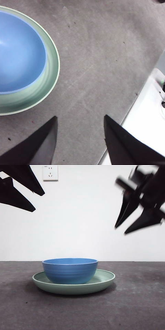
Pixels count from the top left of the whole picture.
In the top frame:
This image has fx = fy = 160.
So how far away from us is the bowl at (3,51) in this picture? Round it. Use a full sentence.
The depth of the bowl at (3,51) is 0.27 m.
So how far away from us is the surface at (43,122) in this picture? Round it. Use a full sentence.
The depth of the surface at (43,122) is 0.28 m.
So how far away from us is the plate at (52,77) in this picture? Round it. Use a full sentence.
The depth of the plate at (52,77) is 0.28 m.
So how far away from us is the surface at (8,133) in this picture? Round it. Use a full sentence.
The depth of the surface at (8,133) is 0.25 m.
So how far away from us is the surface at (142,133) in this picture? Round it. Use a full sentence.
The depth of the surface at (142,133) is 0.39 m.
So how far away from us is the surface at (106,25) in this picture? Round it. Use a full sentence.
The depth of the surface at (106,25) is 0.47 m.
